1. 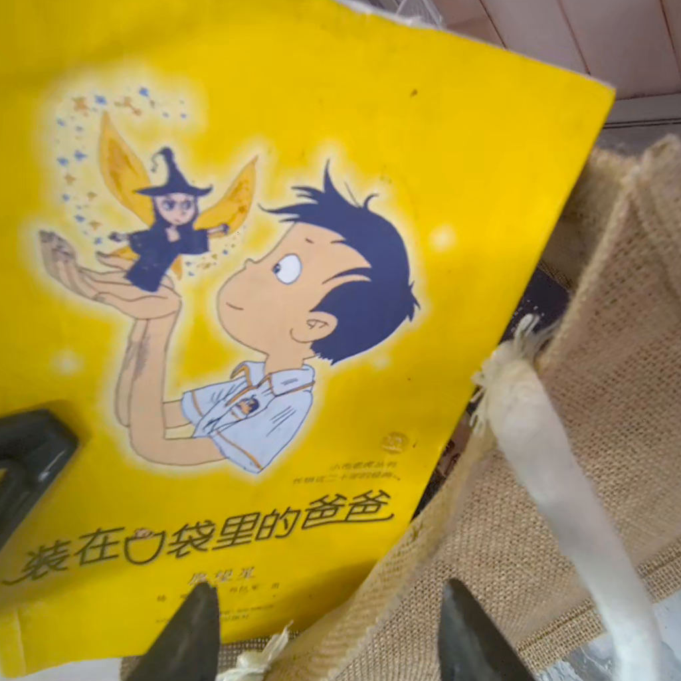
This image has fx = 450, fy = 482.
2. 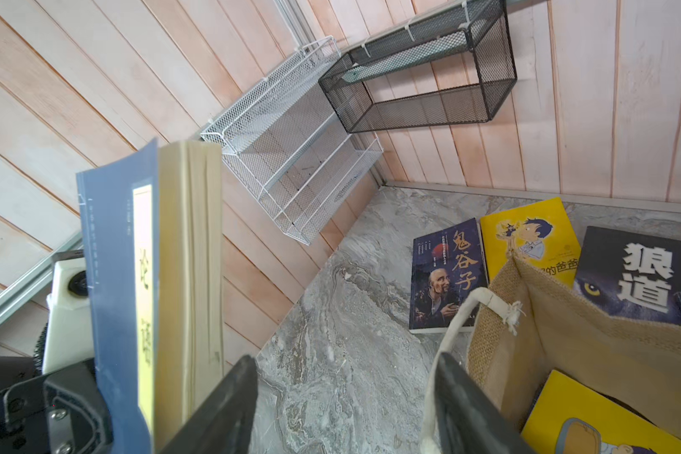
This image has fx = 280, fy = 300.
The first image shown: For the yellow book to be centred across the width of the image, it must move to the right.
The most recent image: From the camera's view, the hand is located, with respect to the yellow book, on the left.
